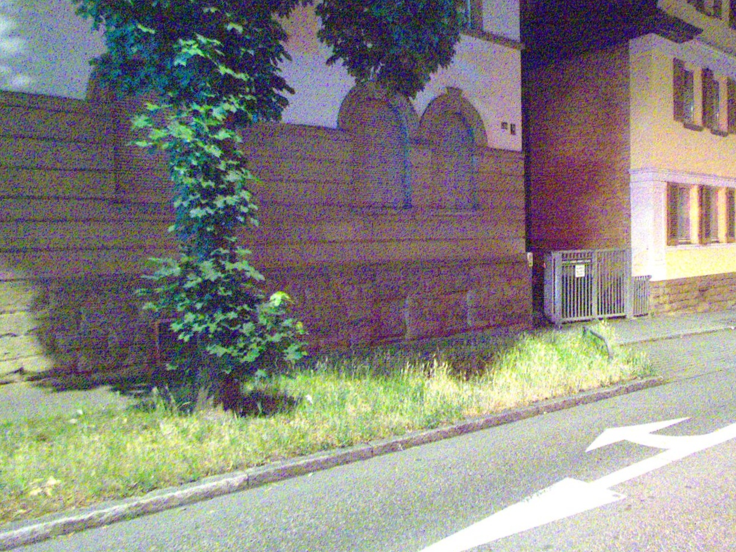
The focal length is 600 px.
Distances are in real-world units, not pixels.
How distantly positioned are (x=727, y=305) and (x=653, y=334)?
24.2 feet

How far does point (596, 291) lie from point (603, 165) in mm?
4055

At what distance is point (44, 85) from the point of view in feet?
22.4

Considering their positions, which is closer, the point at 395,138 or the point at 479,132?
the point at 395,138

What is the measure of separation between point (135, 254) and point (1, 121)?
1.84m

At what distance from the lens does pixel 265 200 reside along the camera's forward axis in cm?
825

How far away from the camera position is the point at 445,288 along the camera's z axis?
32.9 feet

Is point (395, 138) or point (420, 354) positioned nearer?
point (420, 354)

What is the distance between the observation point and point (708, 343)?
10.2 m

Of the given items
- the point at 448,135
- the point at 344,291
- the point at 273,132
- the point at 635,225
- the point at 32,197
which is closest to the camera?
the point at 32,197

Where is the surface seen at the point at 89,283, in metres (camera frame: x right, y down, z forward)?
(-3.08, 0.08, 7.06)

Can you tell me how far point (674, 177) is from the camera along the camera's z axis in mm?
14288

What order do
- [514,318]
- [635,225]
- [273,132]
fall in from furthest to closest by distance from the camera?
1. [635,225]
2. [514,318]
3. [273,132]

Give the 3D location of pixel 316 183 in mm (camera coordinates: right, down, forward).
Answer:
(-712, -1283, 8667)

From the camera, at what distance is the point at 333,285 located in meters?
8.81

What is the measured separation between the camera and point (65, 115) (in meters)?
6.89

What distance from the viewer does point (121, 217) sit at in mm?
7282

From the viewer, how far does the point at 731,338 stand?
1071 centimetres

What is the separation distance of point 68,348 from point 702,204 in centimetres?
1497

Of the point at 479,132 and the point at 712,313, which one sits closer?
the point at 479,132

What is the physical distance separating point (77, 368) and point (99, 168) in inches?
85.4

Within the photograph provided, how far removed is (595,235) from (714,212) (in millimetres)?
3489

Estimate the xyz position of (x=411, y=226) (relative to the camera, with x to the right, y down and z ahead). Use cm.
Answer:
(73, -77, 967)
